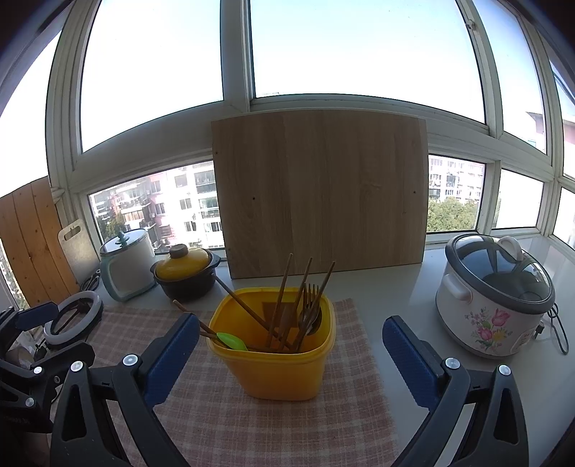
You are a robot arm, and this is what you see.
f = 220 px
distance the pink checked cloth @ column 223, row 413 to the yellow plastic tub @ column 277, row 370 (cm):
14.8
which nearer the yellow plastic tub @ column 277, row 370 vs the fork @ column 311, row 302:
yellow plastic tub
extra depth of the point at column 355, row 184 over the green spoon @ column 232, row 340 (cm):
27.0
